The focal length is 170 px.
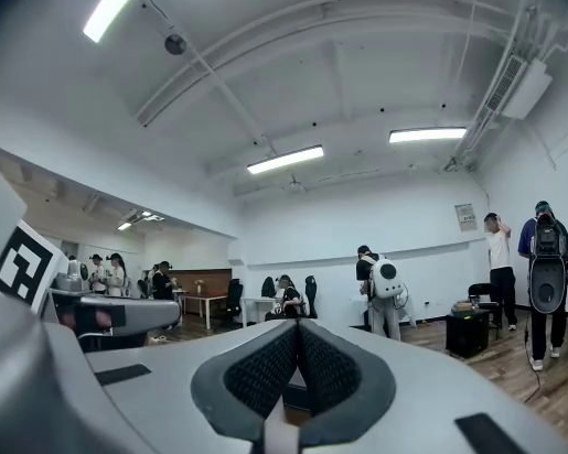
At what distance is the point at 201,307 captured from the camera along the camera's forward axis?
4574 millimetres

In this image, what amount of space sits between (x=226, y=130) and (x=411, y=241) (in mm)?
4291

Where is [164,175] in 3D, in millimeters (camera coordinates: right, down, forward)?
(-2169, -952, 2699)

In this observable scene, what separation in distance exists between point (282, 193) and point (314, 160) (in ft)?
4.279

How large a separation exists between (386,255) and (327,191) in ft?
6.765

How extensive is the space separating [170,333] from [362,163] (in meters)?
5.774

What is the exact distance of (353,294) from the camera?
10.696 feet

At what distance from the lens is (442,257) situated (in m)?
2.613

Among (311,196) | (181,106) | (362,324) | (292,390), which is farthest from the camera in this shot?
(311,196)

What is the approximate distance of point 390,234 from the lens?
3.198 metres

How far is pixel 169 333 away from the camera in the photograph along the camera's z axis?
2.975 meters

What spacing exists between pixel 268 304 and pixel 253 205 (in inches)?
108.87

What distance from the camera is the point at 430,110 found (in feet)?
6.404

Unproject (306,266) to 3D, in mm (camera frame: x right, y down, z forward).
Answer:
(518, 929, 3863)

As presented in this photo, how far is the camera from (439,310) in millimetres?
2391

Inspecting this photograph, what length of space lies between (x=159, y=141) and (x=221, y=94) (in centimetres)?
147.5

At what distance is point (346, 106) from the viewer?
2220 millimetres

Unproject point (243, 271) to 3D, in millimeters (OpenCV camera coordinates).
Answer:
(-1112, 1193, 4375)

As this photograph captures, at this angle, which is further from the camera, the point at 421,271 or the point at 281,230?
the point at 281,230

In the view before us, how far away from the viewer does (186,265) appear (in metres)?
5.505

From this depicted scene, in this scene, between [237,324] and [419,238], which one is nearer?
[419,238]

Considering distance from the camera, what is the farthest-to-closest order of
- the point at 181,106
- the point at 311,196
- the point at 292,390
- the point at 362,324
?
the point at 311,196 → the point at 362,324 → the point at 181,106 → the point at 292,390
